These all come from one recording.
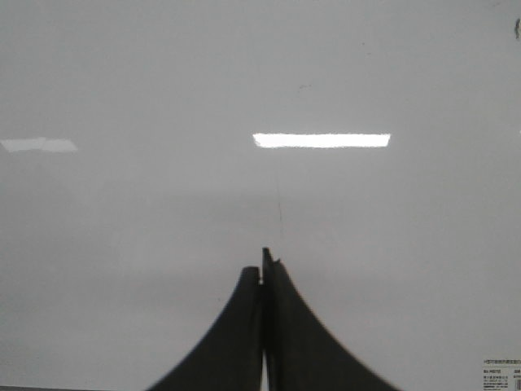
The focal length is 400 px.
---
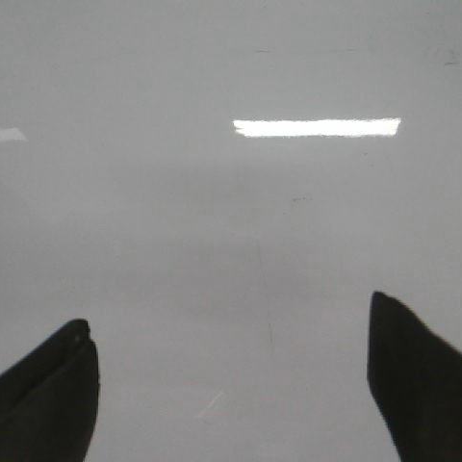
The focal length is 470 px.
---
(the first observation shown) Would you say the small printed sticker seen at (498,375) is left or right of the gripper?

right

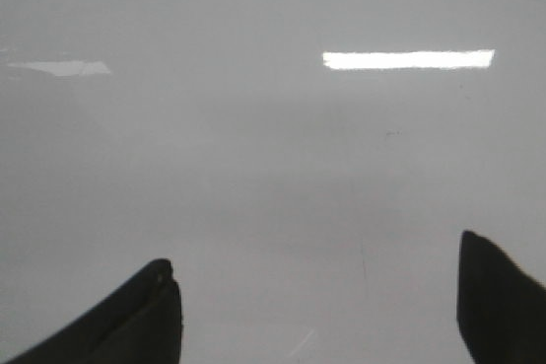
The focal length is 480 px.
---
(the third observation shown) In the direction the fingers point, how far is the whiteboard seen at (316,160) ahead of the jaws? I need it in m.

around 0.22 m

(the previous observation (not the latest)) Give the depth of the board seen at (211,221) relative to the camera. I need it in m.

around 0.34 m

